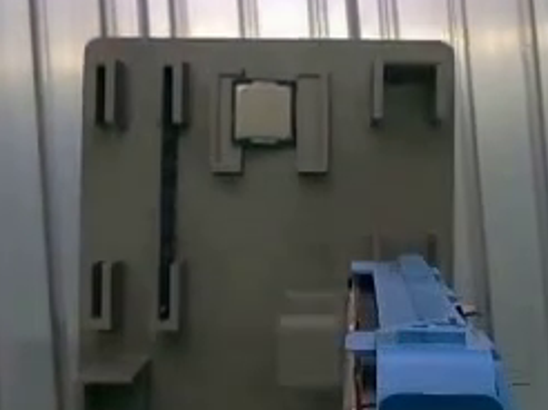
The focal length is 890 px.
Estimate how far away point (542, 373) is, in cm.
50.1
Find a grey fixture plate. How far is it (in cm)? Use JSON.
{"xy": [270, 201], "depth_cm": 49.2}
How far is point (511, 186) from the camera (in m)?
0.506
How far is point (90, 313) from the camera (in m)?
0.467
